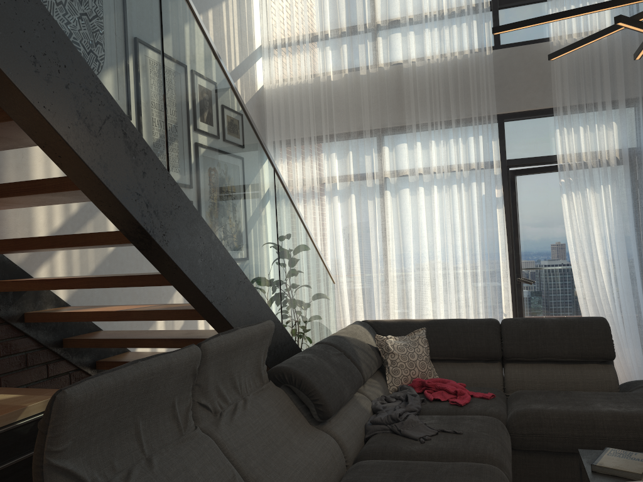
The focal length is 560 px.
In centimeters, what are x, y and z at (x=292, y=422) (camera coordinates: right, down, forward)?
(-12, 76, 234)

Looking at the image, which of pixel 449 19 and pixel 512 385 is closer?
pixel 512 385

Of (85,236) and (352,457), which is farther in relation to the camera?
(352,457)

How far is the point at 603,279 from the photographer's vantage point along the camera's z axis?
4.79m

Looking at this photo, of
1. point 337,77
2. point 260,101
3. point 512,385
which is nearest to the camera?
point 512,385

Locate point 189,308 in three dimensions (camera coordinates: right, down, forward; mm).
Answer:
(-614, 314, 2588)

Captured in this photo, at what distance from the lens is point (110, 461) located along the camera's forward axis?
149 cm

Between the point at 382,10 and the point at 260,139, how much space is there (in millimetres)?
3204

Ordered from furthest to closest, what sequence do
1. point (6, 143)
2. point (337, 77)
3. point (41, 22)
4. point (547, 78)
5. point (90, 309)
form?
point (337, 77)
point (547, 78)
point (90, 309)
point (6, 143)
point (41, 22)

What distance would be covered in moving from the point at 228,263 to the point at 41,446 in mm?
1215

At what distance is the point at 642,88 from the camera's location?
483 centimetres

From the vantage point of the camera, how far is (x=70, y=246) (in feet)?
6.97

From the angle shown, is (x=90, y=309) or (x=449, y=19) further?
(x=449, y=19)

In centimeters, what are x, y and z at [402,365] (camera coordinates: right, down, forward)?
(50, 77, 344)

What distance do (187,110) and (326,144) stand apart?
3398 mm

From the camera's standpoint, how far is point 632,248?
15.6 ft

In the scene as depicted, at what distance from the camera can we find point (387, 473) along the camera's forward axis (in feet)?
7.07

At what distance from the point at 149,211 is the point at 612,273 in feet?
13.8

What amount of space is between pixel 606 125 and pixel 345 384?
3573mm

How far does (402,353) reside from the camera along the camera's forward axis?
137 inches

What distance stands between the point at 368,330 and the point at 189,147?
1.99 m

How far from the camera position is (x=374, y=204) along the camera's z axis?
17.9 ft

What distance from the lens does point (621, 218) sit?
15.6 ft
